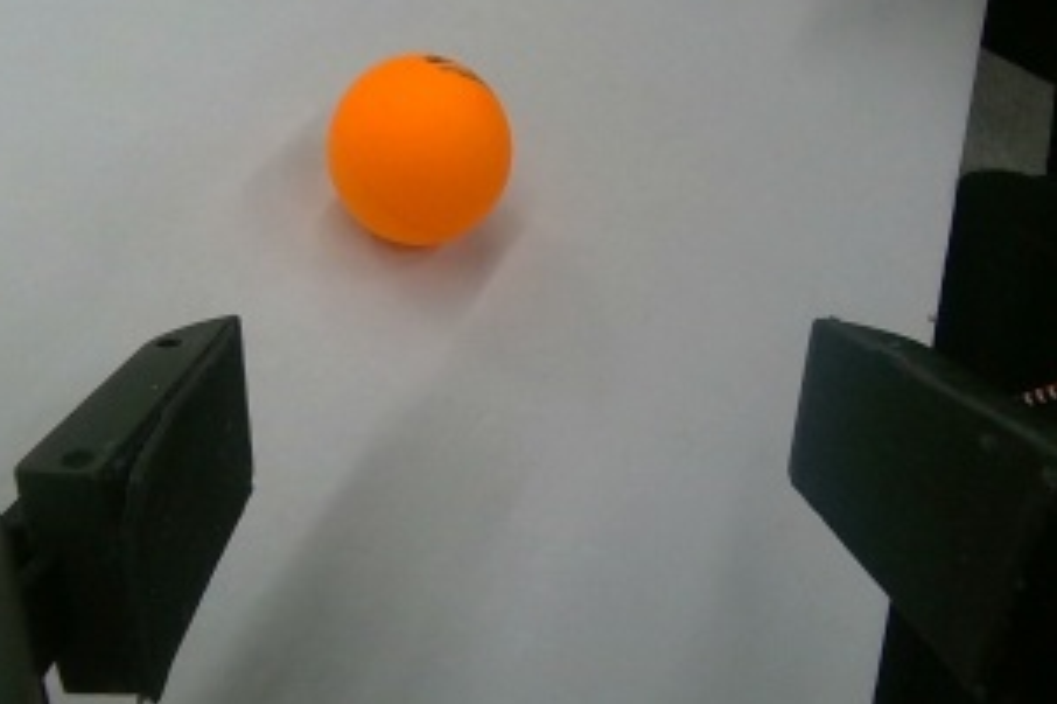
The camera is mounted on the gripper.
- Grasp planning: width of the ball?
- ~3.9 cm
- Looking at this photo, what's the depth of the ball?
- ~15.0 cm
